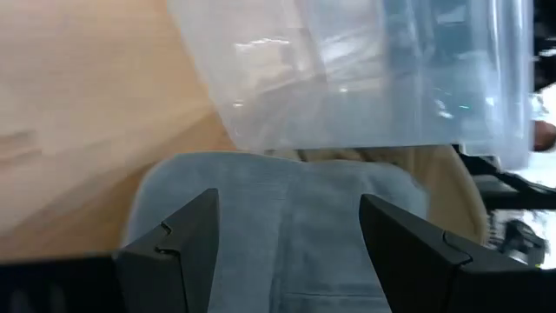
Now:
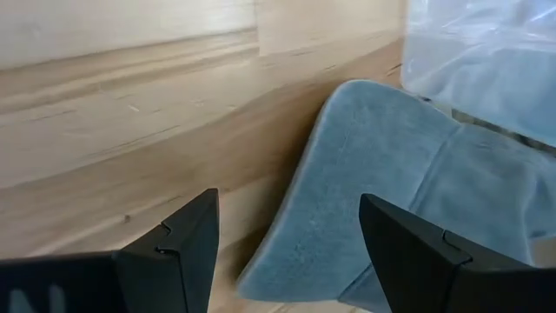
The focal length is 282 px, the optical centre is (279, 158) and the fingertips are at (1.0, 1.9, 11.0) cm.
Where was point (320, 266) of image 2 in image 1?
out of view
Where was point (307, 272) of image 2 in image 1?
out of view
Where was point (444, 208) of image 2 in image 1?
[306, 235]
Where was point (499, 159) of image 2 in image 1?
[339, 177]
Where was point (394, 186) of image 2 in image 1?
[250, 232]
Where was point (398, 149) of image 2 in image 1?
[242, 199]
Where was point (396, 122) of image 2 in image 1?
[235, 177]
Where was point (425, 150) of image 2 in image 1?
[272, 193]
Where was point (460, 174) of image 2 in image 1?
[312, 201]
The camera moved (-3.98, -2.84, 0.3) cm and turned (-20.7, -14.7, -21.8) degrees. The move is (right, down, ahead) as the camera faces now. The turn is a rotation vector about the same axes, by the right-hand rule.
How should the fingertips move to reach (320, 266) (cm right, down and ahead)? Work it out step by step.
Match in image 1: out of view, so can't triangulate
Depth by eye ≈ 14.2 cm
Right of the camera = (x - centre x) * depth / focal length = (320 - 279) * 14.2 / 282 = 2.1 cm
Down from the camera = (y - centre y) * depth / focal length = (266 - 158) * 14.2 / 282 = 5.4 cm
Offset = (right, down, depth) - fingertips = (2.1, 5.4, 14.2) - (1.0, 1.9, 11.0) = (1.1, 3.5, 3.2) cm
Would the fingertips close on that exact spot? no
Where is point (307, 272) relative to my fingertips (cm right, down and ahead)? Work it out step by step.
Match in image 1: out of view, so can't triangulate
Depth by eye ≈ 14.2 cm
Right of the camera = (x - centre x) * depth / focal length = (307 - 279) * 14.2 / 282 = 1.4 cm
Down from the camera = (y - centre y) * depth / focal length = (272 - 158) * 14.2 / 282 = 5.7 cm
Offset = (right, down, depth) - fingertips = (1.4, 5.7, 14.2) - (1.0, 1.9, 11.0) = (0.4, 3.8, 3.2) cm
Would the fingertips close on that exact spot? no
